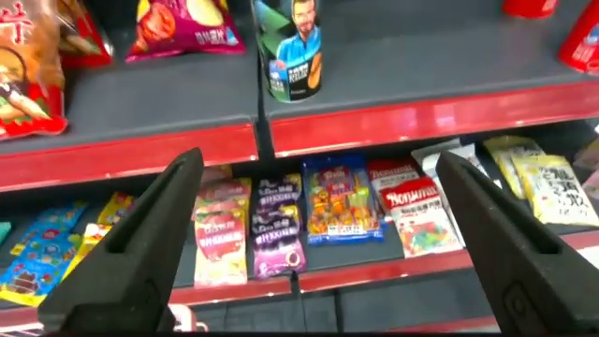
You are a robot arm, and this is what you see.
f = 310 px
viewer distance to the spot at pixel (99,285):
7 cm
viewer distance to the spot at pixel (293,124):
32 cm
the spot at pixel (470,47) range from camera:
39 cm
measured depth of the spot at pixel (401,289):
100 cm
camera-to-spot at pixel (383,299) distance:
99 cm
